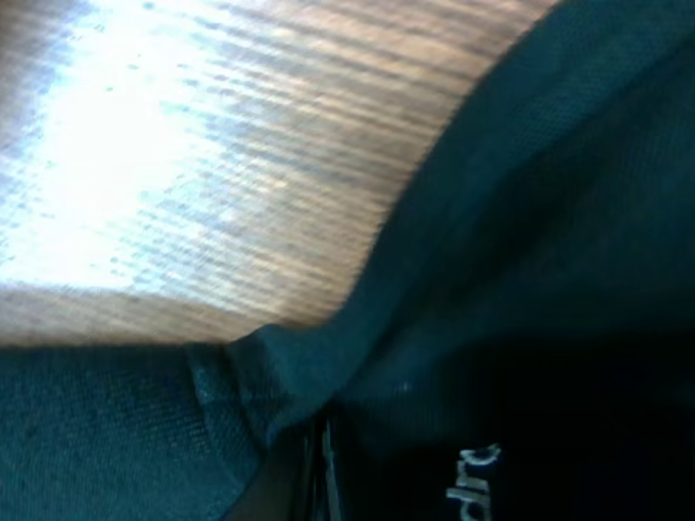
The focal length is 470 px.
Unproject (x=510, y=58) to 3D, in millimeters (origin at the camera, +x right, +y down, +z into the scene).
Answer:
(30, -37, 87)

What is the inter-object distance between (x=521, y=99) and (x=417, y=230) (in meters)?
0.030

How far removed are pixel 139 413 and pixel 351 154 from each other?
67 mm

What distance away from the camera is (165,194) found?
0.292 feet

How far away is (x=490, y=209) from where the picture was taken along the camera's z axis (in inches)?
3.67

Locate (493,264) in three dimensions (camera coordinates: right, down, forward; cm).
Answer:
(2.9, 0.1, 9.4)

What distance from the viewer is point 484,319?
9.5 centimetres

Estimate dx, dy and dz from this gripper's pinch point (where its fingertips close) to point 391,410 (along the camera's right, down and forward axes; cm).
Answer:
(1.5, -0.3, 0.4)

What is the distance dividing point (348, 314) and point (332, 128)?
0.119ft

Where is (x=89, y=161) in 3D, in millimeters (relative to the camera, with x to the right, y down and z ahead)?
(-50, -19, 87)

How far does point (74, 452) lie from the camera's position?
9.4 centimetres

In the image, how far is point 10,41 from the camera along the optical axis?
8.3cm

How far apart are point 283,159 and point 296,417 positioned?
0.168 ft

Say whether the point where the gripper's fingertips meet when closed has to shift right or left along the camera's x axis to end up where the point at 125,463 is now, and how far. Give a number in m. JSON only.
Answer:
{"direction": "left", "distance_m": 0.040}

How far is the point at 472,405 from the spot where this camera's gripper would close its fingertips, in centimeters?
3.3

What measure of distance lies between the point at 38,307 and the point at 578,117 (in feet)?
0.369

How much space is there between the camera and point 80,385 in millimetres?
93

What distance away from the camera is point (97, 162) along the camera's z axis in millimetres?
87

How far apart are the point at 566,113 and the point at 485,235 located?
0.087 feet

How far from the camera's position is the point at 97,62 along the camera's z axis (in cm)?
8.4

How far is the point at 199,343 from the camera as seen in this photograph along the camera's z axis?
0.312 feet
